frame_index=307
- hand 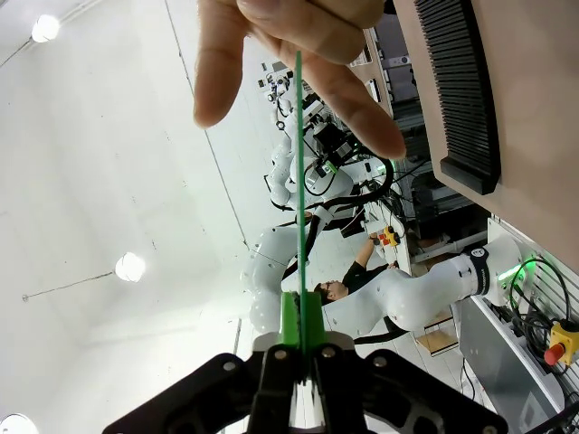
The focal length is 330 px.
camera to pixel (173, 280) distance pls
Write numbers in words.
five hundred thirty-one centimetres
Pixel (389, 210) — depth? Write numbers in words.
two hundred three centimetres
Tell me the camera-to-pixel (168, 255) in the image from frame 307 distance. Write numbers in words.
five hundred twelve centimetres
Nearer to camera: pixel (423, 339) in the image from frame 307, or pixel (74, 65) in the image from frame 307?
pixel (423, 339) in the image from frame 307
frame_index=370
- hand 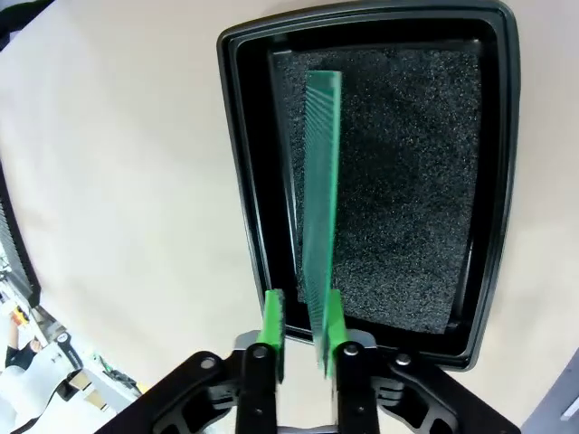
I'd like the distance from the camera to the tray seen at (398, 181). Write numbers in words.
sixteen centimetres
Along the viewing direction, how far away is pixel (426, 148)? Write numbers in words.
fourteen centimetres
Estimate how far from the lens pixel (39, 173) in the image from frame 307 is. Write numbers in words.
four hundred three centimetres
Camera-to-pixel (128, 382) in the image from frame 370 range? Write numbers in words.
eighty-eight centimetres
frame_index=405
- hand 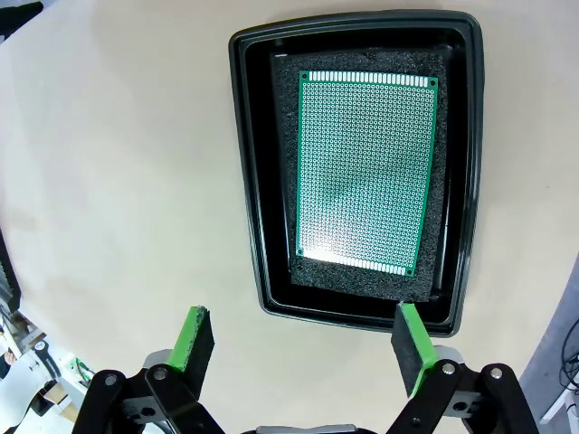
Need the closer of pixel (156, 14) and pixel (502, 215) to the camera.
pixel (502, 215)
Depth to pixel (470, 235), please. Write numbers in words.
sixteen centimetres
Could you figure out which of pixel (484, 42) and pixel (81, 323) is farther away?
pixel (81, 323)
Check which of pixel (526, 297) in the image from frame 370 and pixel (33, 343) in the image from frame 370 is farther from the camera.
pixel (33, 343) in the image from frame 370
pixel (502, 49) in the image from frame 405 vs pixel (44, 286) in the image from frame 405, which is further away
pixel (44, 286) in the image from frame 405
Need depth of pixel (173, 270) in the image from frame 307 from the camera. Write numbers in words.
five hundred twenty-four centimetres
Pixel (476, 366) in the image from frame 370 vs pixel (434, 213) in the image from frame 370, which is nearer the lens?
pixel (434, 213) in the image from frame 370
